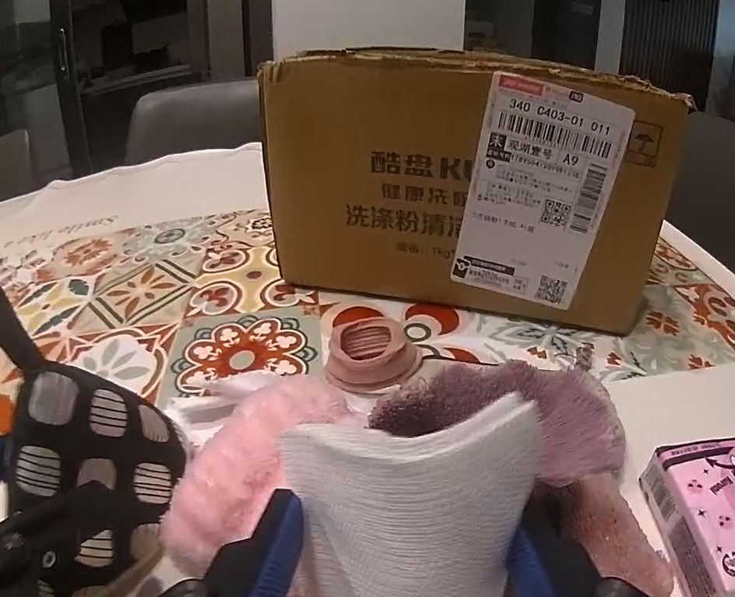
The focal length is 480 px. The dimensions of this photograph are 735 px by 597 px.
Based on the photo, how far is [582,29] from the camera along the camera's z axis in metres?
2.47

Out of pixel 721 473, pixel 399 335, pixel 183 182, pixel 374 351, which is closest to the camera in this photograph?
pixel 721 473

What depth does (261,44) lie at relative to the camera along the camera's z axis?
1.31 metres

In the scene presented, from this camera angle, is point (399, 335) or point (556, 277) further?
point (556, 277)

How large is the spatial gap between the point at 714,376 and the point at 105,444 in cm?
31.8

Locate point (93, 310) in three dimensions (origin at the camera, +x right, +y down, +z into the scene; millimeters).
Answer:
(-202, 2, 312)

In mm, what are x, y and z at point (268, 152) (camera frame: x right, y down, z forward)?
(-59, -87, 272)

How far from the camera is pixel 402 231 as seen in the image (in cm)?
27.4

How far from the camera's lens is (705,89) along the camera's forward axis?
2.12 m

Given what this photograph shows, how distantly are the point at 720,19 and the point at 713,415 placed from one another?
119.65 inches

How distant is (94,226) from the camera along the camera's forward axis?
18.33 inches

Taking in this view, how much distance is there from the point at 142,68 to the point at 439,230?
3.75 m

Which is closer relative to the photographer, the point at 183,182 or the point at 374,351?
the point at 374,351

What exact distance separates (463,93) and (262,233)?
233 mm

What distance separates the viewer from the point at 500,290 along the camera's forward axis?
0.28 m

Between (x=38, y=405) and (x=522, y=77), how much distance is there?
0.24 metres

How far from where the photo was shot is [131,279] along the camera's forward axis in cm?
35.0

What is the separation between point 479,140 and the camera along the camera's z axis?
9.16 inches

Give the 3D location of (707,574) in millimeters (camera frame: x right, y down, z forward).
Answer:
(119, 92, 115)

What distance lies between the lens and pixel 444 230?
0.27 metres

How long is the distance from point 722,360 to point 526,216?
0.17 m

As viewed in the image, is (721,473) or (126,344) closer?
(721,473)

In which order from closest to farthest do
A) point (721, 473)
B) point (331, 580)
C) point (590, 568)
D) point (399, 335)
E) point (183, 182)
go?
point (590, 568) < point (331, 580) < point (721, 473) < point (399, 335) < point (183, 182)
